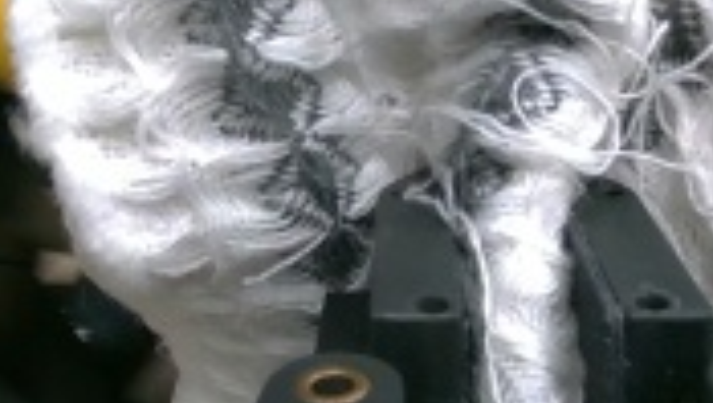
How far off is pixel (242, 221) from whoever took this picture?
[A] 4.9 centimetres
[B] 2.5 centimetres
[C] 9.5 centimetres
C
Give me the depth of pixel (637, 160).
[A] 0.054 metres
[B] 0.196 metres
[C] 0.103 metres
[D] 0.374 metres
C
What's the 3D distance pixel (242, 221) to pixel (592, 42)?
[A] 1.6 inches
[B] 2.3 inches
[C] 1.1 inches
A
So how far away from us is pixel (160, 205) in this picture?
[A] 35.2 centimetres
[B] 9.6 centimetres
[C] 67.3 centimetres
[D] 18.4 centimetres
B
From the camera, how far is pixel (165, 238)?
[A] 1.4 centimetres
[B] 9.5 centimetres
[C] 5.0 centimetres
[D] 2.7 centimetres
B
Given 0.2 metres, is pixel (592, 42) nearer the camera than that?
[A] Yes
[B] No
A
